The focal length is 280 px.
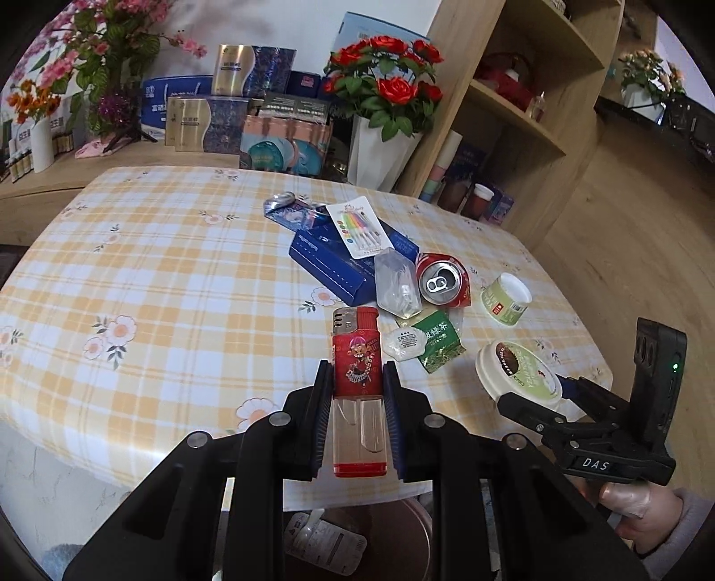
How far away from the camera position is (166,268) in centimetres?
27.7

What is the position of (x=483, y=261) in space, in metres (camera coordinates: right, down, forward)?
(0.273, -0.076, 0.542)

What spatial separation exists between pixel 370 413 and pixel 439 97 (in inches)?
27.17

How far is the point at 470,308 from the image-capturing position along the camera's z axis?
1.336 feet

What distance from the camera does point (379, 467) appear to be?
0.326 feet

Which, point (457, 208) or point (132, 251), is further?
point (457, 208)

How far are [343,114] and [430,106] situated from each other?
199 mm

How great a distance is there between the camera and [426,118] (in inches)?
21.05

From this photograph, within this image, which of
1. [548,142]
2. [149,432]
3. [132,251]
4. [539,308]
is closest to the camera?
[149,432]

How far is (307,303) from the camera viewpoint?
0.312 metres

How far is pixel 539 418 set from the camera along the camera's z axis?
140 millimetres

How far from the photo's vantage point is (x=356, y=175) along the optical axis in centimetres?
64.7

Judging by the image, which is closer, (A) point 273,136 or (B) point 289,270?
(B) point 289,270

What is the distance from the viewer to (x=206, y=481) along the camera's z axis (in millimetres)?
52

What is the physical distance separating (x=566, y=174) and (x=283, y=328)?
91.0cm

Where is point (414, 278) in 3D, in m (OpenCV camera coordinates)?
(0.073, -0.023, 0.333)

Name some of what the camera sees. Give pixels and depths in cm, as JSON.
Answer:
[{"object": "red lighter", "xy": [358, 358], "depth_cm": 12.4}, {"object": "counter", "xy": [157, 277], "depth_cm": 26.3}]

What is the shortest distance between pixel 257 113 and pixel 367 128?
0.960ft
